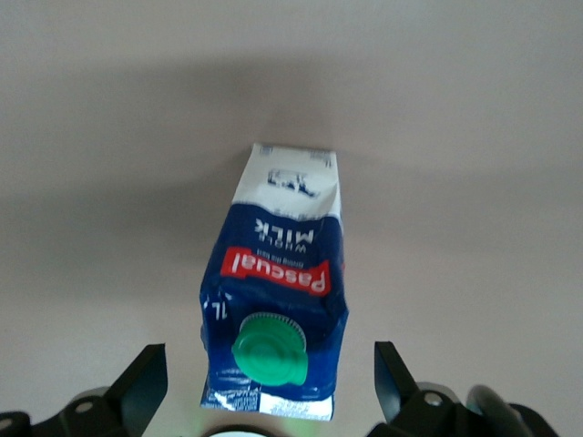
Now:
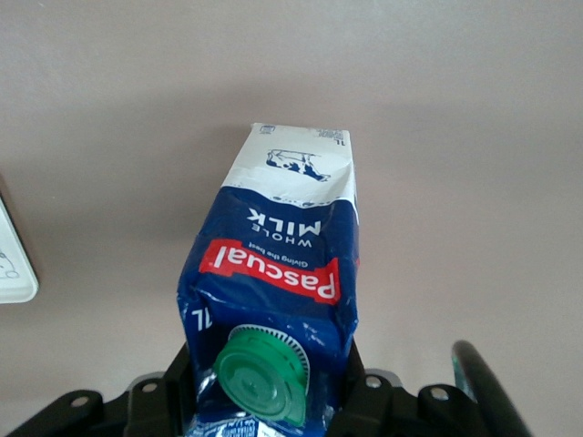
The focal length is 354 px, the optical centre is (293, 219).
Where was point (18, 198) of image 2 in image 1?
out of view
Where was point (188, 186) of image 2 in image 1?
[31, 141]
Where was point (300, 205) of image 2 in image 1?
moved
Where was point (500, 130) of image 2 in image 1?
[464, 90]
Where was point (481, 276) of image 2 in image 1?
[430, 286]
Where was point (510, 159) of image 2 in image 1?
[476, 134]
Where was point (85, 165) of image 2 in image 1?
out of view
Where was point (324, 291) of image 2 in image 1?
moved
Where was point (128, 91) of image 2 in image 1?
out of view
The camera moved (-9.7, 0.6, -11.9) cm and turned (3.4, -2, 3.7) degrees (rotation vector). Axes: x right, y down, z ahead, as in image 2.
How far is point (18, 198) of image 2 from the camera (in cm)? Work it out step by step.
Same point in image 1: out of view, so can't triangulate
Depth by eye ≈ 46.0 cm
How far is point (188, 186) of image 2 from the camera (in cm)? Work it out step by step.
Same point in image 1: (31, 141)
Lens distortion: small
Without the rotation = (31, 141) rotated by (-3.4, 2, -3.7) degrees = (48, 180)
Shift in x = 48 - 188 = -140 px
Pixels from centre = 48 - 293 = -245 px
Depth = (focal length × move right - pixels from centre × move ahead) / shift = (354 × (-9.7) - (-245) × (-11.9)) / (-140) = (-3433.8 - 2915.5) / (-140) = -6349.3 / (-140) = 45.4 cm
